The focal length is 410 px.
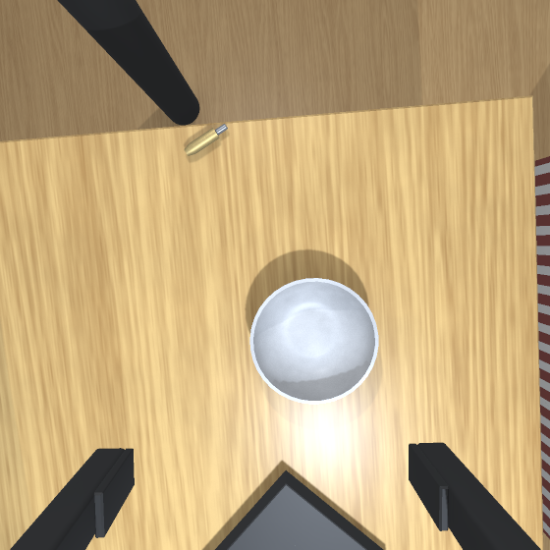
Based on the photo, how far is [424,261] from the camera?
0.382 meters

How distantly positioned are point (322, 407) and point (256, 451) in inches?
3.05

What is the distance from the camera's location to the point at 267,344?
0.379 meters

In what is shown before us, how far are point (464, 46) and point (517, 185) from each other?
36.09 inches

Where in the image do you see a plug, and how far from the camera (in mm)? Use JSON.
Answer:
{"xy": [204, 140], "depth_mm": 367}

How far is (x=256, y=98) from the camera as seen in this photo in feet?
3.623

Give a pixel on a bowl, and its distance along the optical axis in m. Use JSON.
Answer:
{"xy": [314, 341], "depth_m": 0.387}

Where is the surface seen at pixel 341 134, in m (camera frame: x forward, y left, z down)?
(0.374, -0.060, -0.127)

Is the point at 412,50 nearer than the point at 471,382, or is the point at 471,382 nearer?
the point at 471,382

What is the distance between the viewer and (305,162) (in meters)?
0.377

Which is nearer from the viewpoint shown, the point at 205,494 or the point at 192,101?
the point at 205,494

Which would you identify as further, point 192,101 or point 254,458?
point 192,101

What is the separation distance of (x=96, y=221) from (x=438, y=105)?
1.077 ft

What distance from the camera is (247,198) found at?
1.250 ft

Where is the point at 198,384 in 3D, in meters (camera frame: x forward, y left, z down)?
(0.397, 0.073, 0.105)

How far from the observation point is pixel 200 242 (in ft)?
1.264

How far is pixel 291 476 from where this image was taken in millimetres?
398

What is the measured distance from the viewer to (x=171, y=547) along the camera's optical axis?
41.3cm

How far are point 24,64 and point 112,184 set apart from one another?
3.332ft
